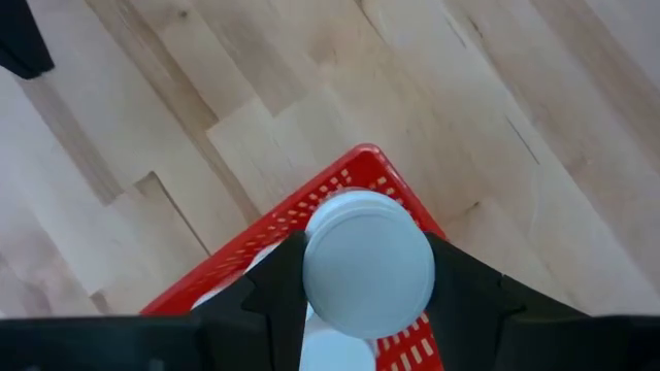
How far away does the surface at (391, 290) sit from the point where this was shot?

Approximately 3.4 inches.

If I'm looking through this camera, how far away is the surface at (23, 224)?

Maybe 9.2 inches.

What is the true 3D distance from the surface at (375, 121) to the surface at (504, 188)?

They're about 3.7 inches apart.

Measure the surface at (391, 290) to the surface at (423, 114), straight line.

Roughly 6.2 inches.

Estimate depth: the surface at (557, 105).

Around 8.4 inches.

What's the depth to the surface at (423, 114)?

Around 8.6 inches.

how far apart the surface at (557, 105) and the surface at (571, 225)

Around 3.0 inches.

